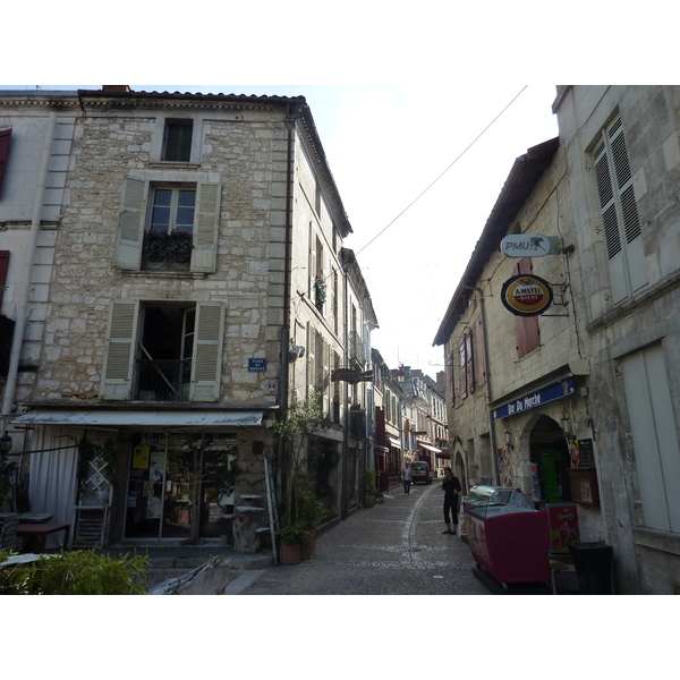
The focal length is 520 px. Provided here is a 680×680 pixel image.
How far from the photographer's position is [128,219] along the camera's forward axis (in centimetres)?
1015

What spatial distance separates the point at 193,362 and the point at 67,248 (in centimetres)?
345

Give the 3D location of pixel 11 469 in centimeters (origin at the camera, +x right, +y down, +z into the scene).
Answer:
(-569, 225, 902)

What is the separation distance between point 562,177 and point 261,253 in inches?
215

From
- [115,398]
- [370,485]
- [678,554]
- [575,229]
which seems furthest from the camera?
[370,485]

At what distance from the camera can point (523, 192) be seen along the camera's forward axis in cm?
919

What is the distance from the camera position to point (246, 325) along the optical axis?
32.1 feet

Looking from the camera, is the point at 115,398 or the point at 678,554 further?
the point at 115,398

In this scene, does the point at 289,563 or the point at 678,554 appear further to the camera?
the point at 289,563

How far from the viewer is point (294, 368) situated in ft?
33.0

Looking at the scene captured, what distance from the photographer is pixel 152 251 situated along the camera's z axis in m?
10.2

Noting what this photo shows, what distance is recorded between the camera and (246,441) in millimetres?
9359

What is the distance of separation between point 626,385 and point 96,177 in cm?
1008

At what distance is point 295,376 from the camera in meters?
10.3

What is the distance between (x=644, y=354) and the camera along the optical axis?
5.57 meters

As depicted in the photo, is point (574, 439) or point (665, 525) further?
point (574, 439)

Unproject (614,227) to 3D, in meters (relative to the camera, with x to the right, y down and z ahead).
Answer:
(3.37, -1.38, 6.38)

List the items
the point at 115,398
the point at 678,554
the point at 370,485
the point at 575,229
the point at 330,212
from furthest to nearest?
the point at 370,485
the point at 330,212
the point at 115,398
the point at 575,229
the point at 678,554

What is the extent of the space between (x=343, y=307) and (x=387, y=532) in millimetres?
7411

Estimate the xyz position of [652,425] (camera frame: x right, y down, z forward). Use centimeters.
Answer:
(326, 89, 543)

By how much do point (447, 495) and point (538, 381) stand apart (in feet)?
14.1

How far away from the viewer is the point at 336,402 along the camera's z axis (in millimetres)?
14789

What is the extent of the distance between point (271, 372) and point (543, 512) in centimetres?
524
